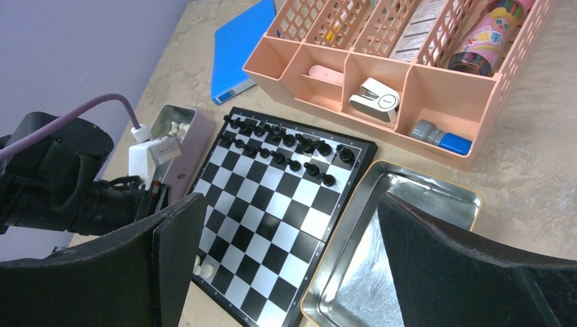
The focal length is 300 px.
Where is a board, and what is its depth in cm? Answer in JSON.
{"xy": [275, 209], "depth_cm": 41.3}
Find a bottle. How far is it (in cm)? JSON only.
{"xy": [477, 54], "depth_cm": 32.2}
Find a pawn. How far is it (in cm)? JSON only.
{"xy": [327, 177], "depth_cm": 38.5}
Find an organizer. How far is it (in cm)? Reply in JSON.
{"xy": [455, 99], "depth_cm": 32.1}
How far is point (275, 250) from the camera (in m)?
0.39
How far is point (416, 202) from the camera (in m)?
0.34
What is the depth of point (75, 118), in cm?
28.8
